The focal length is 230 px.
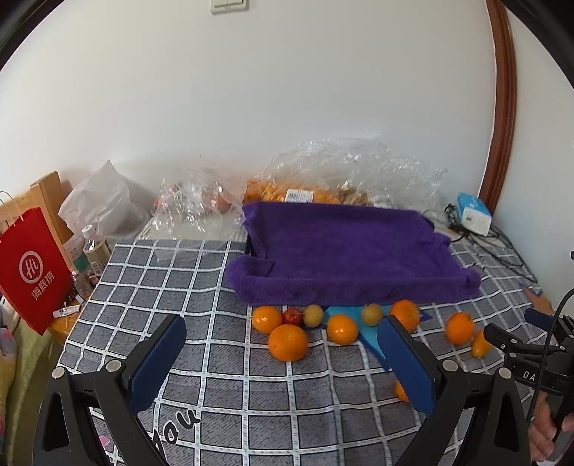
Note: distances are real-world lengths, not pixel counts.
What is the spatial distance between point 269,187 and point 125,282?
340 millimetres

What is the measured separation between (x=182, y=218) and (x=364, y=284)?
31.2 cm

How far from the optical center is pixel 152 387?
0.197ft

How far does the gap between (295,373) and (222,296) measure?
0.426 feet

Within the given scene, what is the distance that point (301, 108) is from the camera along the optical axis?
0.480 m

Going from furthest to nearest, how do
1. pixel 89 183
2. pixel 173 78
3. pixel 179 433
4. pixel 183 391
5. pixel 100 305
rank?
pixel 173 78 > pixel 89 183 > pixel 100 305 > pixel 183 391 > pixel 179 433

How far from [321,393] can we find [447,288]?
0.223 m

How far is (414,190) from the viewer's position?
19.32 inches

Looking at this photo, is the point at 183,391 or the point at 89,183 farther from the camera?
the point at 89,183

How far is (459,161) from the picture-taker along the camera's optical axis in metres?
0.525

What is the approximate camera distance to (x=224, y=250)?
13.58 inches

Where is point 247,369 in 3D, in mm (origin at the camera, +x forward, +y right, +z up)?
(193, -38, -132)

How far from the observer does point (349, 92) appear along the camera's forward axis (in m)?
0.457

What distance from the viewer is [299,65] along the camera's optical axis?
16.72 inches

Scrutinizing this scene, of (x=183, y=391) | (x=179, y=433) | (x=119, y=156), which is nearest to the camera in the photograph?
(x=179, y=433)

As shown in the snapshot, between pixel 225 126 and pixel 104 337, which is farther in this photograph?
pixel 225 126

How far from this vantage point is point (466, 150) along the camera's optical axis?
0.504 metres

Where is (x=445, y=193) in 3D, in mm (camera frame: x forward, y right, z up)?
(578, 483, 129)

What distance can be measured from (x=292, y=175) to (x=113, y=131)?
53.0cm

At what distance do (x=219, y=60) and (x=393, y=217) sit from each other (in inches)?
20.51

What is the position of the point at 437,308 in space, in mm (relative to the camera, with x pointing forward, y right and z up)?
(260, 212, -101)

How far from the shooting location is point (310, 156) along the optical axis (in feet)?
1.572

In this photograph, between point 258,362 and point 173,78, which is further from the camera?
point 173,78
